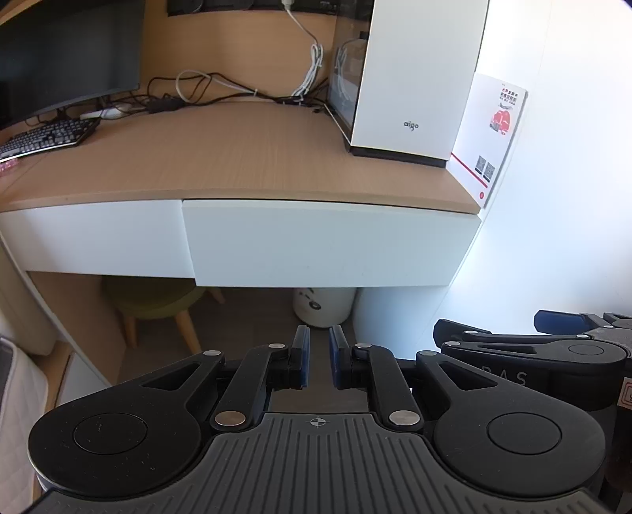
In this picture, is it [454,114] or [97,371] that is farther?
[97,371]

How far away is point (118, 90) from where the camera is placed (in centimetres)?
57.6

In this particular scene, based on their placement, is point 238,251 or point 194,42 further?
point 194,42

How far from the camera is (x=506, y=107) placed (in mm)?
341

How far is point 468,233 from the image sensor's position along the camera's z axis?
0.463 m

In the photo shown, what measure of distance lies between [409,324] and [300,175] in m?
0.490

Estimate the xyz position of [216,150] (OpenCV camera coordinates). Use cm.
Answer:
(-18.3, -20.4, 47.7)

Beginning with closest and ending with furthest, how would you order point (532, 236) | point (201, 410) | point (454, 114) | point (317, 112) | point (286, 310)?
point (201, 410), point (532, 236), point (454, 114), point (317, 112), point (286, 310)

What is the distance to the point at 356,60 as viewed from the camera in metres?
0.442

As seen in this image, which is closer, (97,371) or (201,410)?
(201,410)

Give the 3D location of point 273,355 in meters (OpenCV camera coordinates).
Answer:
(-0.016, 0.032, 0.100)

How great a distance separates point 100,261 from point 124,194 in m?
0.169

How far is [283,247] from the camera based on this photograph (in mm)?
448

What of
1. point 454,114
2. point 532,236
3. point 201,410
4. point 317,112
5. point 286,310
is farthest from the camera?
point 286,310

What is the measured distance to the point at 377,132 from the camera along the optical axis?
1.585ft

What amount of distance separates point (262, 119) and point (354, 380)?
677mm

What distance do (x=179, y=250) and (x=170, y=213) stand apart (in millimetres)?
71

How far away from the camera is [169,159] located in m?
0.437

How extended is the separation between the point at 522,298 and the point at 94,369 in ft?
3.813

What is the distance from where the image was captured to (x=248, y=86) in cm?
74.7

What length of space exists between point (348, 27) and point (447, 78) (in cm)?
25.5

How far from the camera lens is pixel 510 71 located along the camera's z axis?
0.311 meters

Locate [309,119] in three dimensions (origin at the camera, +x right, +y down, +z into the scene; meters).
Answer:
(-0.024, -0.356, 0.669)
